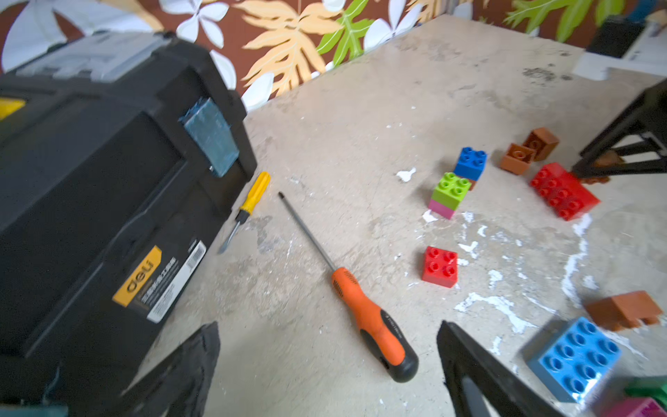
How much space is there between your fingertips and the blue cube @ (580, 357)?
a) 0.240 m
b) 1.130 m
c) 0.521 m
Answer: a) 0.240 m
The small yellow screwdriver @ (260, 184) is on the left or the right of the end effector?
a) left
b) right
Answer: a) left
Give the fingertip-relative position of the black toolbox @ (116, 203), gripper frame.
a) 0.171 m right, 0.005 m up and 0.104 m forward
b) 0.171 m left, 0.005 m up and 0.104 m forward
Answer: b) 0.171 m left, 0.005 m up and 0.104 m forward
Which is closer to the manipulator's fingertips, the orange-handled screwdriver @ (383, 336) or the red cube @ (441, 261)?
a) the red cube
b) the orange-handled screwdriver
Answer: b) the orange-handled screwdriver
